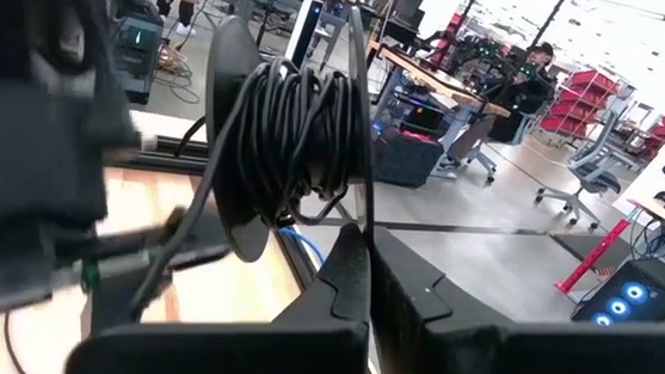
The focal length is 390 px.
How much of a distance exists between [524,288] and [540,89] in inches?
71.42

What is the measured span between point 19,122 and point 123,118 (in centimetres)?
2.7

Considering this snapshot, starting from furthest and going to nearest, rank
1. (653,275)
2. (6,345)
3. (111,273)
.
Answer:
1. (653,275)
2. (6,345)
3. (111,273)

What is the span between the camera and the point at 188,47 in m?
3.623

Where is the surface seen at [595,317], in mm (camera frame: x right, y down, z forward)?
(1476, 731, 2171)

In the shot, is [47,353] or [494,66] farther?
[494,66]

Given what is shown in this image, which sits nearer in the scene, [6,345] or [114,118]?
[114,118]

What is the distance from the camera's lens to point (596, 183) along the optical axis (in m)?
3.563

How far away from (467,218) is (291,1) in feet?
8.180

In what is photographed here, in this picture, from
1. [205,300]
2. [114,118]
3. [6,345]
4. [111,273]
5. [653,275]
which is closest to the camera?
[114,118]

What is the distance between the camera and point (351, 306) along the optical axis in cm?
6.3

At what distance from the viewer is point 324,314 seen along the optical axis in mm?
60

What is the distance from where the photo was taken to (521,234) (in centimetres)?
308.6

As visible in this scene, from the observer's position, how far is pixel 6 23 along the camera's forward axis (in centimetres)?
12.0

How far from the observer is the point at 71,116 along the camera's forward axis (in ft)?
0.373

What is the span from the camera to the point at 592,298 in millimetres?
2200

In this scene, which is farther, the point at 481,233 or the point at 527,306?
the point at 481,233

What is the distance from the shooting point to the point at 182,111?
8.199 feet

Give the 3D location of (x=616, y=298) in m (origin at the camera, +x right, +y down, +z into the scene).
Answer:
(1.543, 0.602, 2.096)

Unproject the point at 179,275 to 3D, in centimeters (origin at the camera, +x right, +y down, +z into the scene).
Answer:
(-16.2, 9.3, 40.5)

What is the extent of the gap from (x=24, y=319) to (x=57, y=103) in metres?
0.291

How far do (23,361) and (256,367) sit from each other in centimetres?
35.4

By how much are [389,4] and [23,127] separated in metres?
3.803
